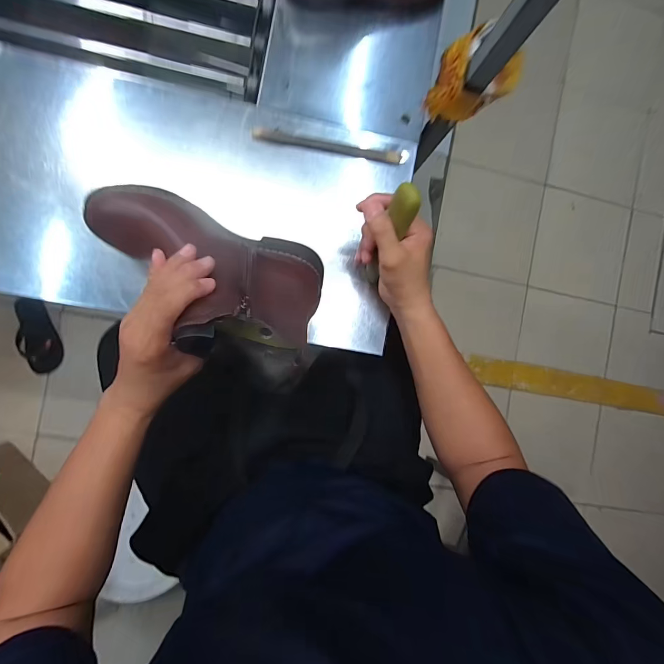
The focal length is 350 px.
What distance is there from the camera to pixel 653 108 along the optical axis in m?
1.373

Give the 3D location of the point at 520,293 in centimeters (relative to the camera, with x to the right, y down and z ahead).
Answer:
(69.3, -14.0, 128.6)

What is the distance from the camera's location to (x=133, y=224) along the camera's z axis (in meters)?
0.375

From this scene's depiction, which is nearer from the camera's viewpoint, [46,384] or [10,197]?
[10,197]

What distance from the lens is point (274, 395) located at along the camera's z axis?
0.504m

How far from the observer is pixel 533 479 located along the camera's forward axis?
368 mm

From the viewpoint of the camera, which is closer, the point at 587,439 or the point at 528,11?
the point at 528,11

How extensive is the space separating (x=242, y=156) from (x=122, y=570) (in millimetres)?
952

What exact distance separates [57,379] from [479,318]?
4.774 ft

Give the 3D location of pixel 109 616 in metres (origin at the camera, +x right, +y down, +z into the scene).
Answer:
(-0.529, 0.676, 0.831)

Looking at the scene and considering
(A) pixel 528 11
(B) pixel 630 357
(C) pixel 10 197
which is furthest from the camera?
(B) pixel 630 357

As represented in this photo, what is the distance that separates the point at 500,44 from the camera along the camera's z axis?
15.83 inches

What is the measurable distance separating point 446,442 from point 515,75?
20.60 inches

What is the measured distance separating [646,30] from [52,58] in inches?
82.87

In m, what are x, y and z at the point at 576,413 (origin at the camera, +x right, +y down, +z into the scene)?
(0.935, 0.313, 1.336)

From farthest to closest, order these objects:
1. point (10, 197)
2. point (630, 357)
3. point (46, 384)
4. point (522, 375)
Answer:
point (630, 357), point (522, 375), point (46, 384), point (10, 197)

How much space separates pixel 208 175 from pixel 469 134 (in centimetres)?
111.7

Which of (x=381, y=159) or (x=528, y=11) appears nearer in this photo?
(x=528, y=11)

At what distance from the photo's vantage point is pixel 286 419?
50.2 centimetres

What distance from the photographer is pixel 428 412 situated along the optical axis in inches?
16.99

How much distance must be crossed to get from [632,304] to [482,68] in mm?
1486

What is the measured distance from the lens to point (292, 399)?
20.04 inches

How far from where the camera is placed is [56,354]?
3.625ft
